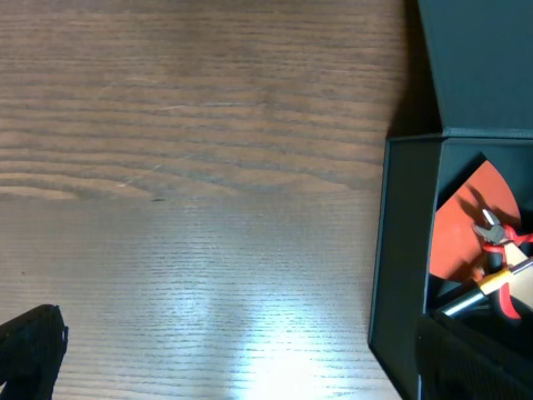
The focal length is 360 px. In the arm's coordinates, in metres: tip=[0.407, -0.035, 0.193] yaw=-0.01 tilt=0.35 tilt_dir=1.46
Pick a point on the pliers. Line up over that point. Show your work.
Pliers: pixel (499, 233)
Going straight down, the gripper lands at: (230, 215)
Offset right in the image ≈ 0.198 m
Offset up in the image ≈ -0.006 m
Image right, in the arm's axes = (cos(yaw), sin(yaw)) = (cos(-0.01), sin(-0.01)) = (1.000, -0.010)
Image up, in the arm's axes = (-sin(yaw), cos(yaw)) = (0.010, 1.000)
Move = offset right × image right + offset up × image up = 0.198 × (1.000, -0.010) + (-0.006) × (0.010, 1.000) = (0.198, -0.008) m
New position = tip + move = (0.407, -0.035) + (0.198, -0.008) = (0.605, -0.043) m
Length of the move = √(0.198² + (-0.008)²) = 0.198 m
Lined up to begin with (within 0.02 m)? 0.198 ≥ 0.02, so no
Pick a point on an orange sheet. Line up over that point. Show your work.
Orange sheet: pixel (484, 192)
Going straight down, the gripper lands at: (230, 215)
Offset right in the image ≈ 0.200 m
Offset up in the image ≈ 0.022 m
Image right, in the arm's axes = (cos(yaw), sin(yaw)) = (cos(-0.01), sin(-0.01)) = (1.000, -0.010)
Image up, in the arm's axes = (-sin(yaw), cos(yaw)) = (0.010, 1.000)
Move = offset right × image right + offset up × image up = 0.200 × (1.000, -0.010) + 0.022 × (0.010, 1.000) = (0.200, 0.020) m
New position = tip + move = (0.407, -0.035) + (0.200, 0.020) = (0.607, -0.015) m
Length of the move = √(0.200² + 0.020²) = 0.201 m
Lined up to begin with (within 0.02 m)? 0.201 ≥ 0.02, so no
